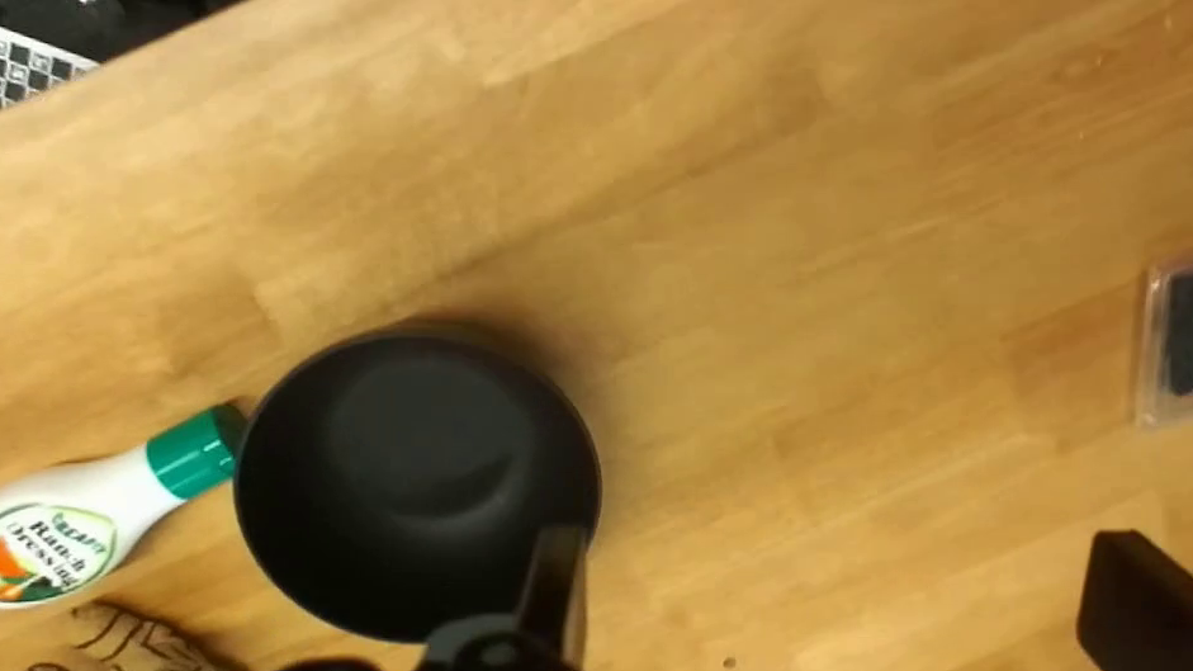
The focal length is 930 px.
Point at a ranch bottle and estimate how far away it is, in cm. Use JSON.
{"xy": [48, 534], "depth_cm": 44.5}
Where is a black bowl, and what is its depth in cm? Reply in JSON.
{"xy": [415, 461], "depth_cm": 49.8}
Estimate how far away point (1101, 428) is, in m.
0.572
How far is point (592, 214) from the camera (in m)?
0.464
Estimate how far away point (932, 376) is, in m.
0.536
